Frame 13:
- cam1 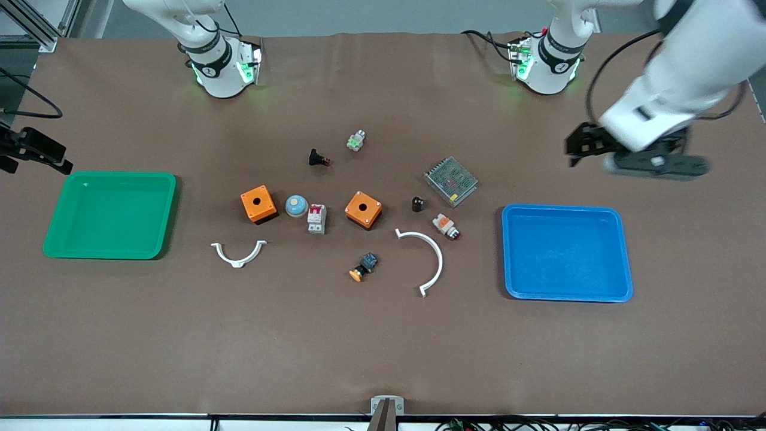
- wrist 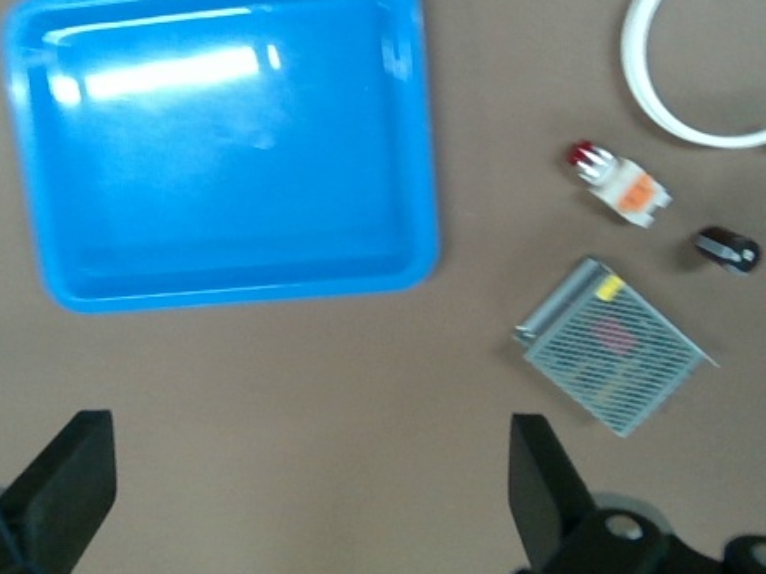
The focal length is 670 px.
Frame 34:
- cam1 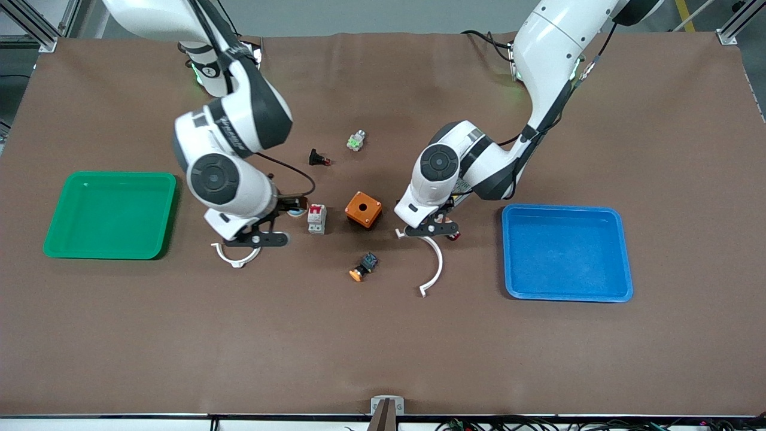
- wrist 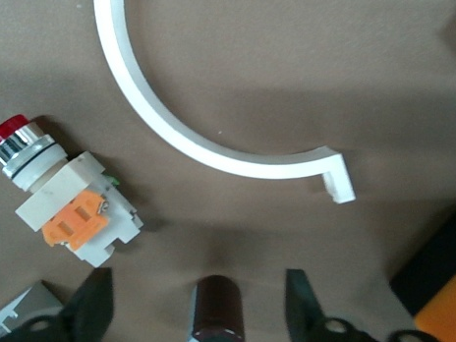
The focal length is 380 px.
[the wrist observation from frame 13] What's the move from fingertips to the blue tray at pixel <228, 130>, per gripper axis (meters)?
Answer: Head 0.097 m left, 0.082 m up and 0.411 m forward.
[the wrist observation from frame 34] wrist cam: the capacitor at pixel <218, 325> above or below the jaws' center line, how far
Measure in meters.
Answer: It's 0.021 m down.
